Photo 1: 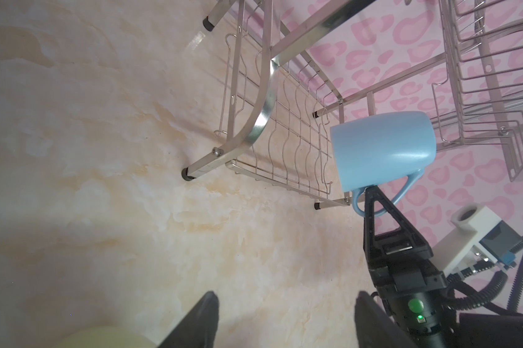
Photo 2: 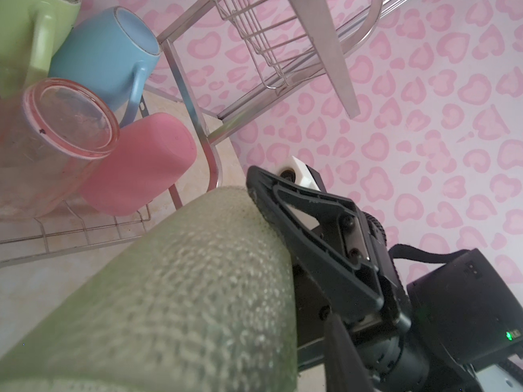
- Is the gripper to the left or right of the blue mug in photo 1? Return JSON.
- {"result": "left"}
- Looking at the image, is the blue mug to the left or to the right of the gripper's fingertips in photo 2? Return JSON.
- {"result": "left"}
